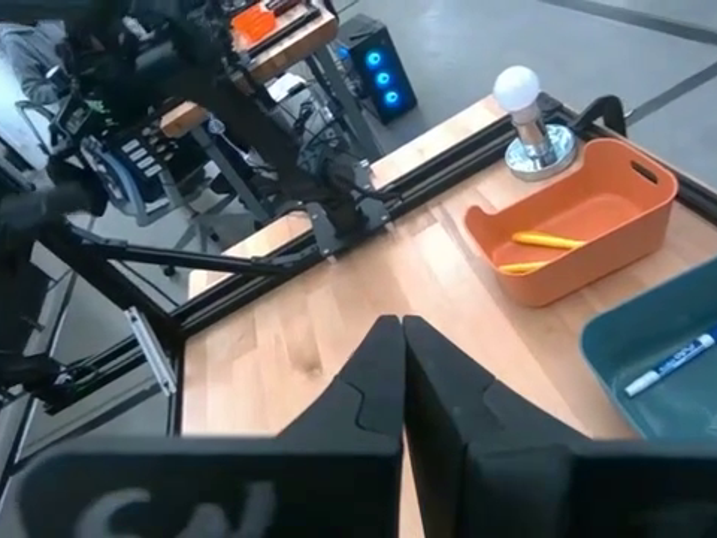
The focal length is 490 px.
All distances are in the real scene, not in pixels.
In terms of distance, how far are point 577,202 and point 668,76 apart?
1.943 m

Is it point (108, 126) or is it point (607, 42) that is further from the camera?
point (607, 42)

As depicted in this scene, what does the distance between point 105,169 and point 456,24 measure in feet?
8.706

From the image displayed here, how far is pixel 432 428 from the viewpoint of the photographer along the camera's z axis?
7.6 centimetres

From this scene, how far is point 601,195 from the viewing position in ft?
2.020

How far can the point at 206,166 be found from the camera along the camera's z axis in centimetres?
242.2

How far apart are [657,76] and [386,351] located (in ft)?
8.393

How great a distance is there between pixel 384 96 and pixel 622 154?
2486 millimetres

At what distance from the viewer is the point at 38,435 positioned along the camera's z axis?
2479mm

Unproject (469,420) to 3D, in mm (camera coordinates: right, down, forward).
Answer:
(14, 20, 63)

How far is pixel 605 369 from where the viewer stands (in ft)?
1.485

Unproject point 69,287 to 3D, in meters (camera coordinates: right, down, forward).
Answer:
(-2.079, 0.135, 3.399)

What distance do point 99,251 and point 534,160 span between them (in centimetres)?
64.8

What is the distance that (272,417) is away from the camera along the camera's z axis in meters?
0.630

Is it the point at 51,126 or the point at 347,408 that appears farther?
the point at 51,126

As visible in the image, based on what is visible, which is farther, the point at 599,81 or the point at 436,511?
the point at 599,81

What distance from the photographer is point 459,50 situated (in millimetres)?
3182

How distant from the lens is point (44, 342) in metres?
2.994

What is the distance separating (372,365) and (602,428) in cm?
44.5

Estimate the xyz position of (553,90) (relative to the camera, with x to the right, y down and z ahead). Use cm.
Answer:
(97.1, -88.9, 240.8)

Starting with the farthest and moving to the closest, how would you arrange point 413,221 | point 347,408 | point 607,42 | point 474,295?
point 607,42 > point 413,221 > point 474,295 > point 347,408

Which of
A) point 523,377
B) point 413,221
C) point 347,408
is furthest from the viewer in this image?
point 413,221

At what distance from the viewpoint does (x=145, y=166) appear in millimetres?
2098
